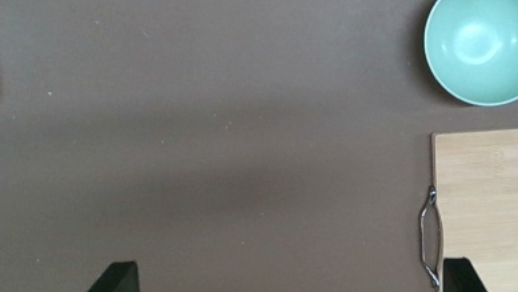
Q1. What's the sideways correction so the jaws line up with the green bowl at (x=490, y=27)? Answer in cm.
A1. right: 19.2 cm

Q2. Report the distance the green bowl at (x=490, y=27) lies ahead of the fingertips along the gripper's heading. Answer in cm.
A2. 40.1 cm

Q3. How far should the fingers shift up or down, in the wrist frame, to be in line with the green bowl at (x=490, y=27)? Answer in cm.
A3. up: 7.0 cm

